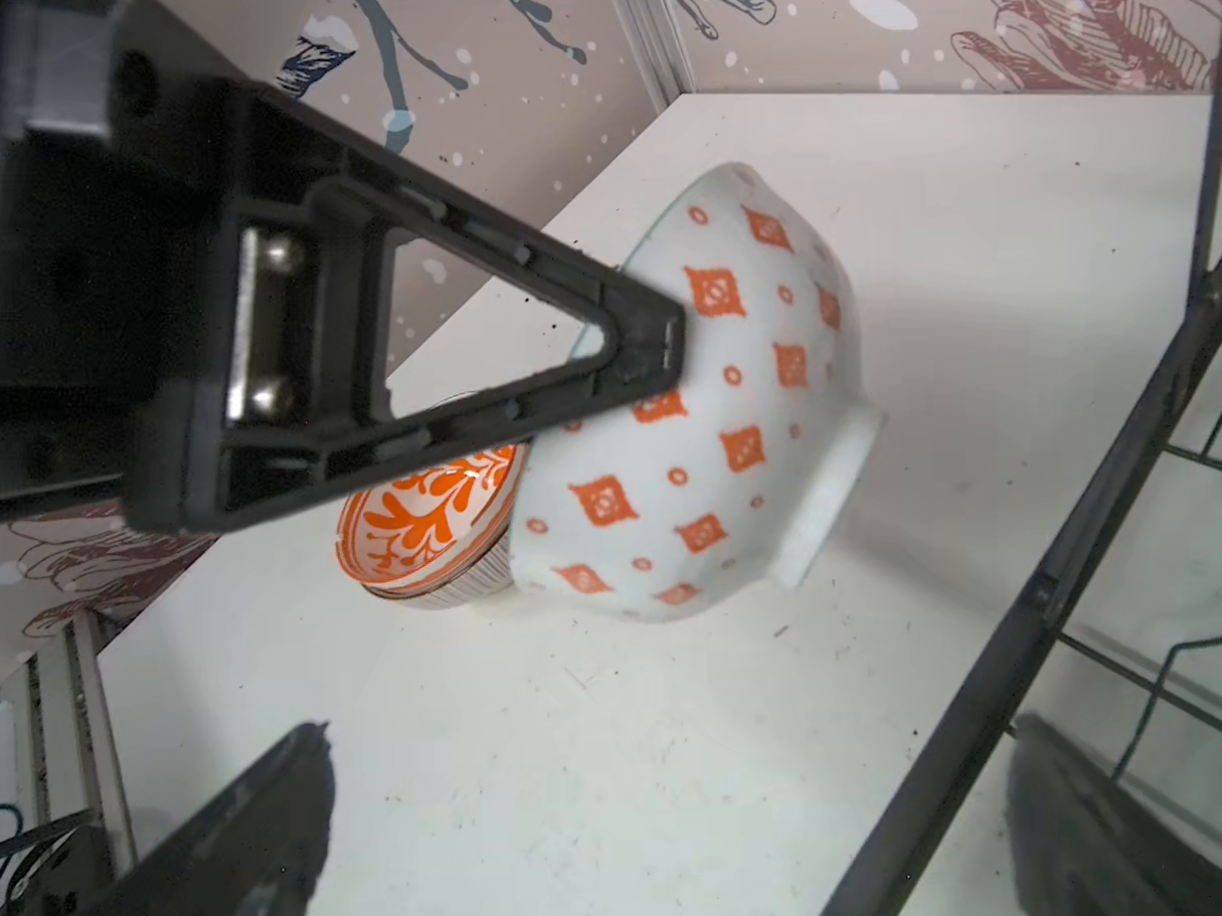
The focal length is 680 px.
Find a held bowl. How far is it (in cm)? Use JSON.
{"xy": [714, 421], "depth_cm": 13.1}
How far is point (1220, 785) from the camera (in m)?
0.219
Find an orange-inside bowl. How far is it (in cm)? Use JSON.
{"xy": [430, 527], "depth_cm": 39.8}
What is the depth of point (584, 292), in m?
0.124
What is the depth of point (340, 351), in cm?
11.9
